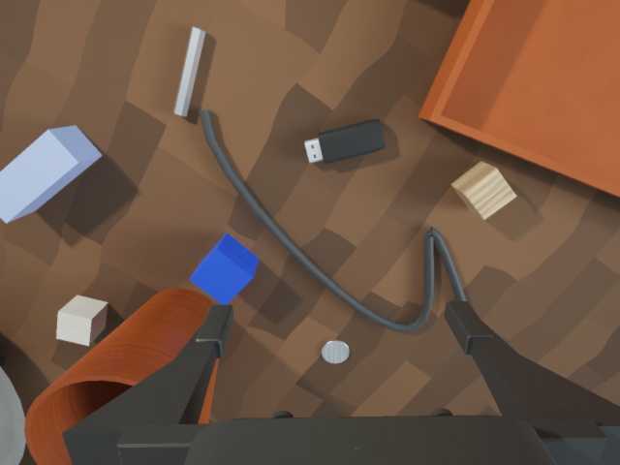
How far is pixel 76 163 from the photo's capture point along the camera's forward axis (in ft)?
0.751

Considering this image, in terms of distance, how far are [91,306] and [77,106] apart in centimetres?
14.1

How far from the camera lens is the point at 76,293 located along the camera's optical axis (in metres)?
0.291

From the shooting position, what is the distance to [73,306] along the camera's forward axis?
0.278 metres

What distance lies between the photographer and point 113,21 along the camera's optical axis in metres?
0.227

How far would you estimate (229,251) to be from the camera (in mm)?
254

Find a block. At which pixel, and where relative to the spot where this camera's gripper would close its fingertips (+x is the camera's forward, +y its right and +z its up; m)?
[225,269], offset (0.099, -0.066, 0.007)

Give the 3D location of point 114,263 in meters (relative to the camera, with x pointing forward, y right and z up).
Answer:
(0.282, -0.143, -0.022)

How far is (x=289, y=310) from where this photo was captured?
11.58 inches

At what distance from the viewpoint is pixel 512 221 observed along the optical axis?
0.877ft

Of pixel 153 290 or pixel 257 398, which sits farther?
pixel 257 398

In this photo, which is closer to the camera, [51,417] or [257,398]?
[51,417]

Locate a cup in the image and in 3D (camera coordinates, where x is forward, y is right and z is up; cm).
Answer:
(116,362), at (19.2, -9.6, -6.5)

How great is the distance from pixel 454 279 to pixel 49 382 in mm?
336

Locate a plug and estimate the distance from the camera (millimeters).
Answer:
(346, 141), 239 millimeters

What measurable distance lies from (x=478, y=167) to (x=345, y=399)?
0.213m

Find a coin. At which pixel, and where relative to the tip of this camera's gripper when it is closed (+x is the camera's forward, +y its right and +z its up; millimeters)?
(335, 351), offset (154, 9, -63)

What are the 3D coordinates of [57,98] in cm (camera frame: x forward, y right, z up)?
(24.2, -15.9, 8.5)

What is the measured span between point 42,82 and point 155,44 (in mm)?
77

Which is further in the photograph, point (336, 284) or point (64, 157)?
point (336, 284)

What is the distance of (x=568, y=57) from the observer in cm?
22.8
